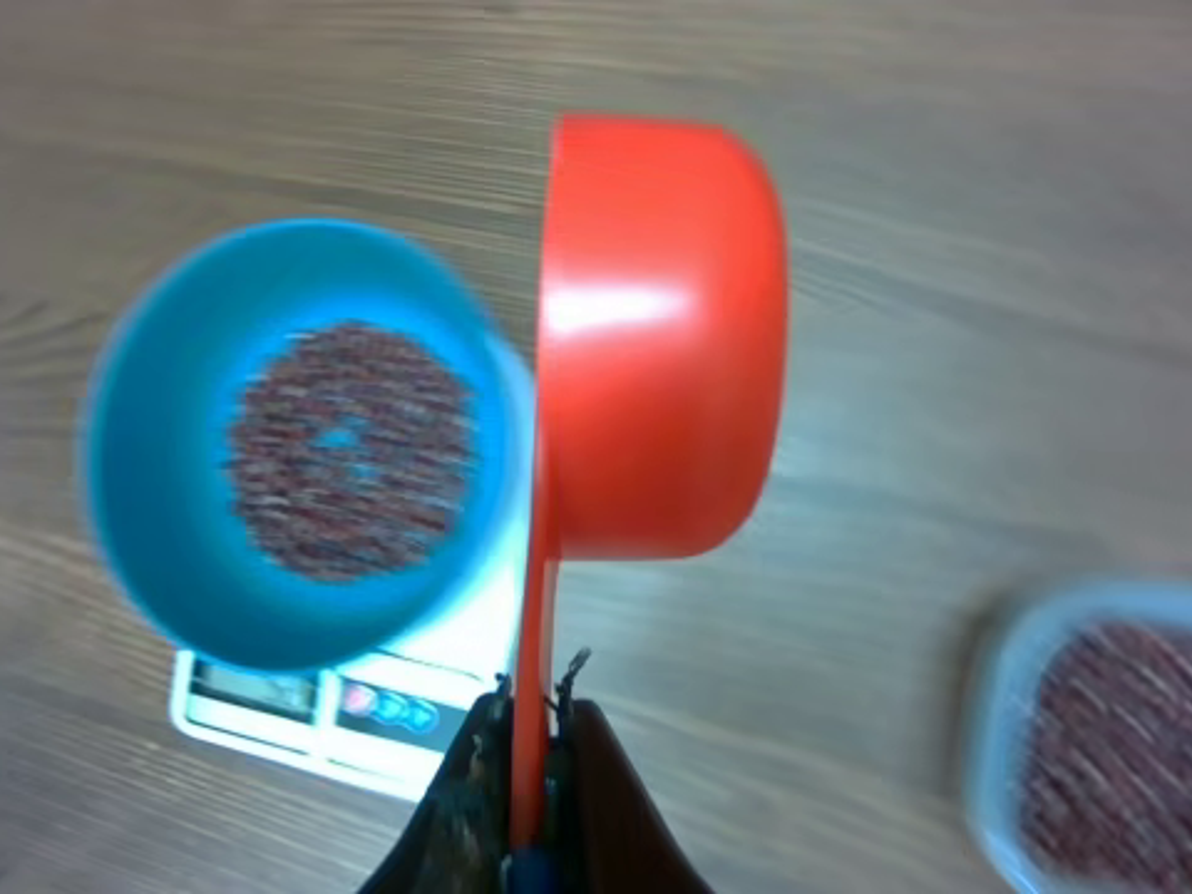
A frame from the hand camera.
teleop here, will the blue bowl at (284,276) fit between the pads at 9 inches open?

Yep.

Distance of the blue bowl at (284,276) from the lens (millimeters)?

326 millimeters.

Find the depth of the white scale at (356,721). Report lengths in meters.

0.360 meters.

